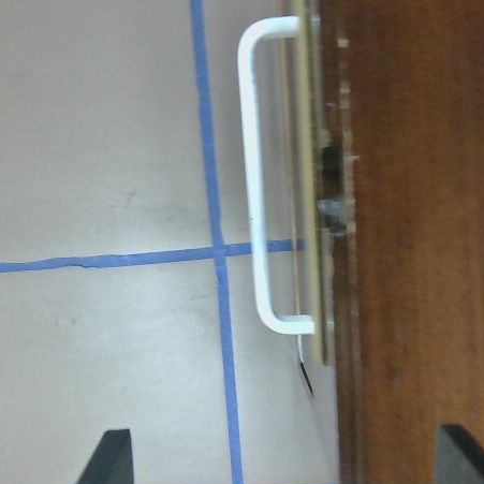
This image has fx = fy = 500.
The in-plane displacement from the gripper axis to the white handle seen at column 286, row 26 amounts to 0.009 meters right and 0.164 meters up.
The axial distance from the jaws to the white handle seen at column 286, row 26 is 0.111 meters.
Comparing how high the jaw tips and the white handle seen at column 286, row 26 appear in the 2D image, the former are lower.
